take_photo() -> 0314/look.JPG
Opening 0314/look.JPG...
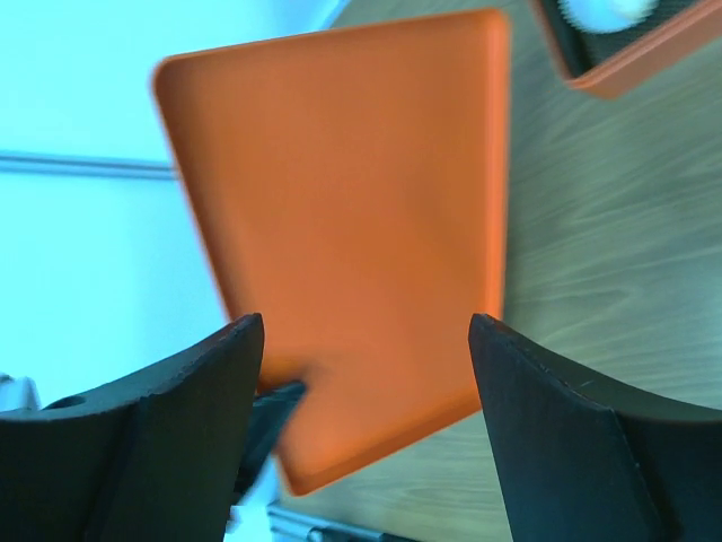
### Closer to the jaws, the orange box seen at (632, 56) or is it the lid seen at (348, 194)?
the lid

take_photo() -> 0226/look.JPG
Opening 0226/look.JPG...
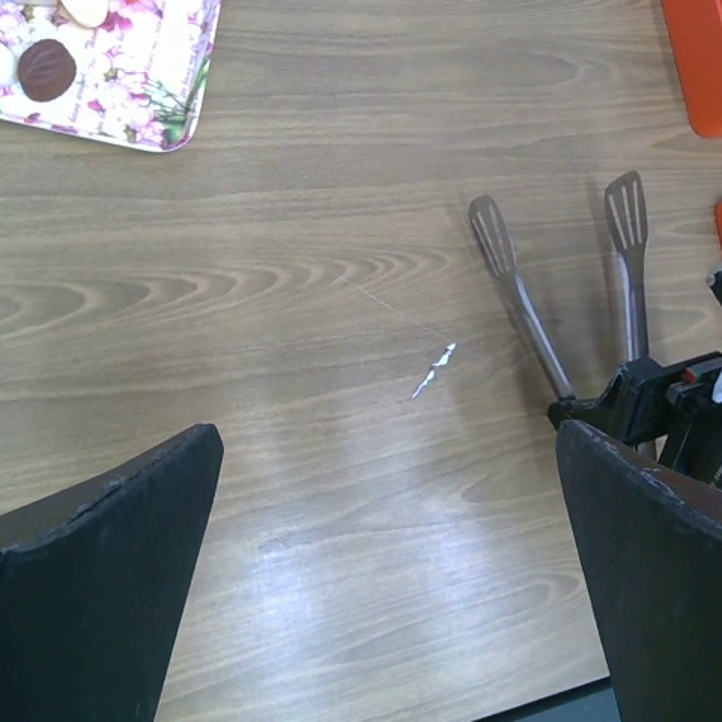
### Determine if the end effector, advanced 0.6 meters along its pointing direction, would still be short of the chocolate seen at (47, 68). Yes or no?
no

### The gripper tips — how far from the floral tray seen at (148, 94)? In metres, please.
0.318 meters

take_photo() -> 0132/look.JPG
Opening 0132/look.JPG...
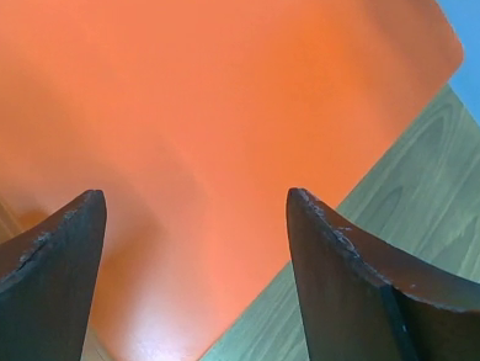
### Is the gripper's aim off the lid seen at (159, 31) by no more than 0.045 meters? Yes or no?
yes

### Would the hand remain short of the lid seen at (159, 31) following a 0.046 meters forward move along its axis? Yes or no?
yes

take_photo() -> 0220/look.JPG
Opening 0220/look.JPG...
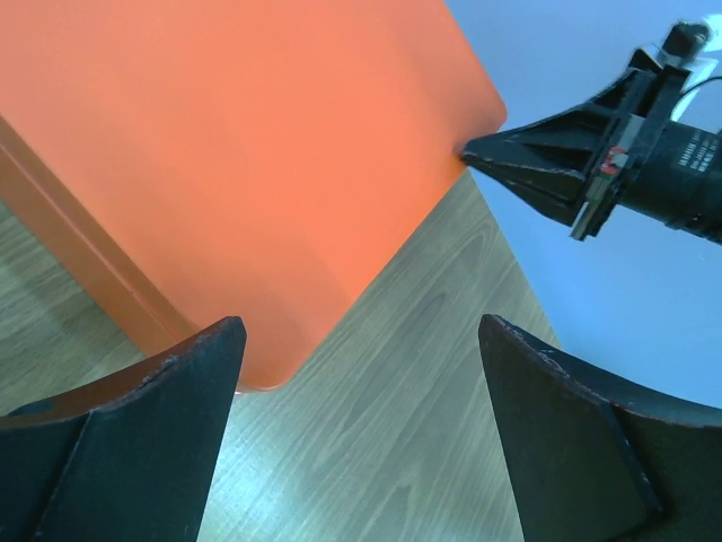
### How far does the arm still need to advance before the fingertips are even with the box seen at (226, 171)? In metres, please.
0.066 meters

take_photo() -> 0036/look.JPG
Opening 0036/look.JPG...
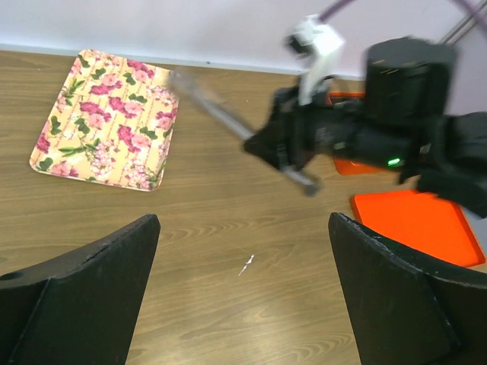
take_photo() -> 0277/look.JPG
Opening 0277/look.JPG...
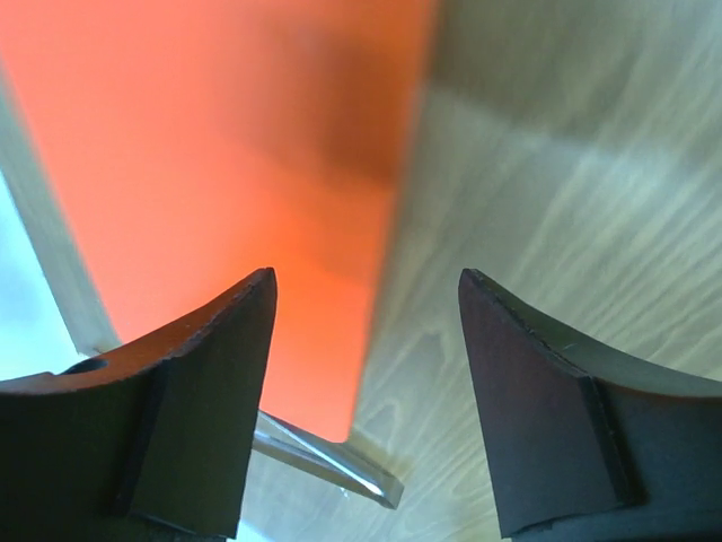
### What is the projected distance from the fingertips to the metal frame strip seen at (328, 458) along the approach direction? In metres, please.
0.051 meters

